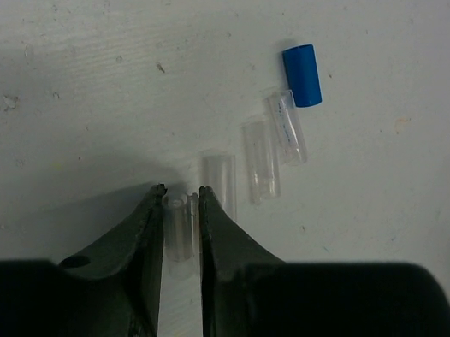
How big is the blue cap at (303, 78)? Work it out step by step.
Real size ≈ 3.2 cm
Edge pixels: (296, 46), (309, 106)
Size in the image = sqrt((309 - 296)^2 + (106 - 46)^2) = 61 px
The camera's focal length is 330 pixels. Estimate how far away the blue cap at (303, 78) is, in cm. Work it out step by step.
Depth = focal length * real size / size in the image = 330 * 3.2 / 61 = 17.3 cm
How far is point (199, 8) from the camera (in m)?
0.15
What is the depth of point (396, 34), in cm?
22.4
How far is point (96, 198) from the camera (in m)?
0.14
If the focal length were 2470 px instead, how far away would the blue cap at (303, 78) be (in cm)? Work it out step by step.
Depth = focal length * real size / size in the image = 2470 * 3.2 / 61 = 129.6 cm
